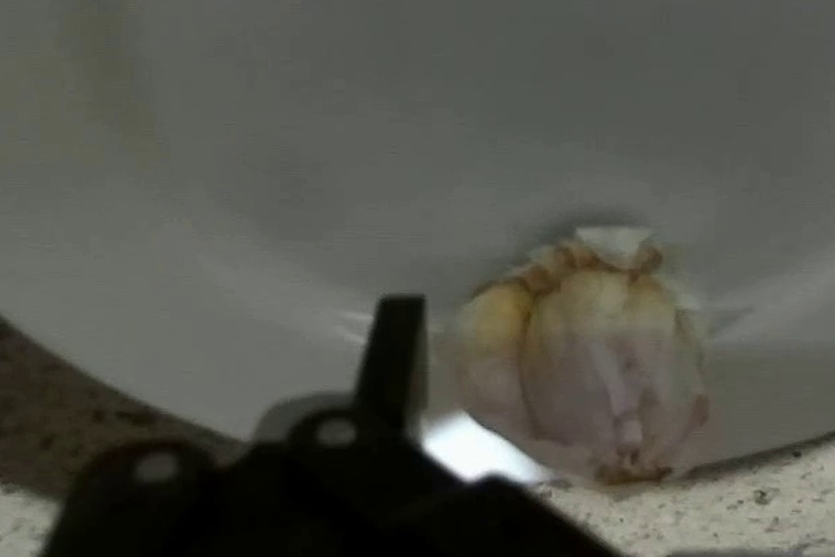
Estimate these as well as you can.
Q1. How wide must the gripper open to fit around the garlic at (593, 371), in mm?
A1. roughly 45 mm

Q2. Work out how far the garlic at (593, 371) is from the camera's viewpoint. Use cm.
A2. roughly 17.9 cm

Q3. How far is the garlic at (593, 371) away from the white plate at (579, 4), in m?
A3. roughly 0.066 m

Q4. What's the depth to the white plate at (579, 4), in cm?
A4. roughly 15.1 cm

